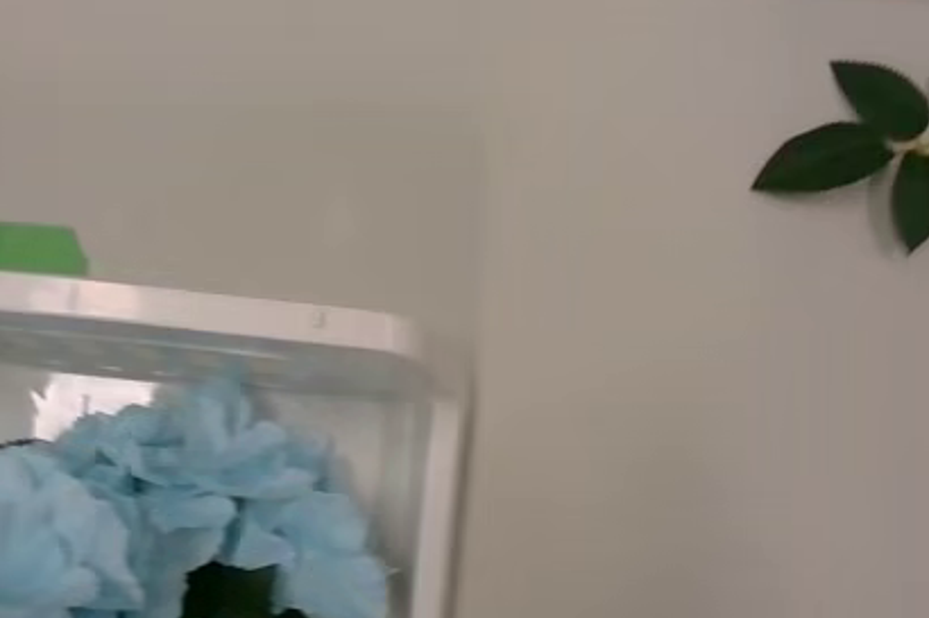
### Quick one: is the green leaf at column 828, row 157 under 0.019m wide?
no

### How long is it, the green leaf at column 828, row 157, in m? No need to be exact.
Somewhere around 0.07m.

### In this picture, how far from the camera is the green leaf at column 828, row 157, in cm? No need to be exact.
Its depth is about 47cm.

